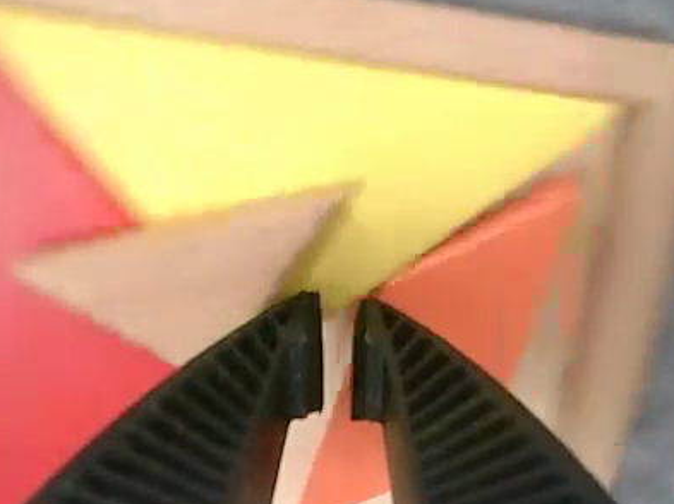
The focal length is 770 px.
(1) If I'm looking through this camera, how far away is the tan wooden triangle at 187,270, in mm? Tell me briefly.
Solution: It's about 120 mm away.
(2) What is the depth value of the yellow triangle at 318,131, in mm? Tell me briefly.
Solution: Roughly 114 mm from the viewpoint.
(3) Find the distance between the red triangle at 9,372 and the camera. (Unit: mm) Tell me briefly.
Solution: I'd estimate 129 mm.
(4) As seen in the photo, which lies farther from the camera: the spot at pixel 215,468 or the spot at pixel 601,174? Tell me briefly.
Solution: The more distant is the spot at pixel 601,174.
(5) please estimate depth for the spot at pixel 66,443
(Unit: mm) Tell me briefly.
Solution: Its depth is about 133 mm.
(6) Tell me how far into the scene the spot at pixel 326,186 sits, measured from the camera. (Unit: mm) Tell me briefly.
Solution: It's about 117 mm away.
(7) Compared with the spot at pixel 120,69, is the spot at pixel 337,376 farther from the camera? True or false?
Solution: true
